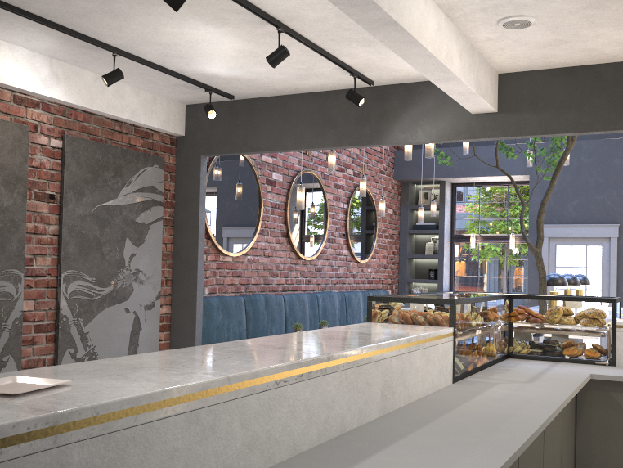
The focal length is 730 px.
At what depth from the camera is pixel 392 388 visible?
121 inches

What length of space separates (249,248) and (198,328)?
1.55 meters

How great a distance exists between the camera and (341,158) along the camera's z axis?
1047cm

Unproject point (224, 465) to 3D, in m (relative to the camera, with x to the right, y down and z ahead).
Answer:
(-0.23, 0.62, 1.94)

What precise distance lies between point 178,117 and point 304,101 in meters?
1.30

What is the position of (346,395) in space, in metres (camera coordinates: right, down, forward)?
(0.13, 0.59, 2.64)

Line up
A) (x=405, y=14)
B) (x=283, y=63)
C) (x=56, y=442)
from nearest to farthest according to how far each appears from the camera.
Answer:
(x=56, y=442) < (x=405, y=14) < (x=283, y=63)

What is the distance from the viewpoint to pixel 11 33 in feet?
16.3

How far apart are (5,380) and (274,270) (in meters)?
7.03

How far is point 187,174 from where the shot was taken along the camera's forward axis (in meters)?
6.98

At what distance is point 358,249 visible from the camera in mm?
10983

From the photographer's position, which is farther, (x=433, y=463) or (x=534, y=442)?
(x=534, y=442)

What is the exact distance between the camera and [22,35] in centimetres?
502

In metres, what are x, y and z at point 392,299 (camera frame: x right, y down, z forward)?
(0.45, 0.37, 4.06)

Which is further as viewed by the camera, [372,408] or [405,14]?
[405,14]

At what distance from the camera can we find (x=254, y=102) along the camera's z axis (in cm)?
668

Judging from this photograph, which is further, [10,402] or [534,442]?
[534,442]

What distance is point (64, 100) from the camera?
5668 mm

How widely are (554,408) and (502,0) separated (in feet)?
7.57

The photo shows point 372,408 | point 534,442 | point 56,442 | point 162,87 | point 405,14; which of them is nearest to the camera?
point 56,442

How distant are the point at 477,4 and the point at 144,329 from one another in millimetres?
4051

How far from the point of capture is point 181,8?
174 inches

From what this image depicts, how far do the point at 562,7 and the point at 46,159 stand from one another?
3.85m
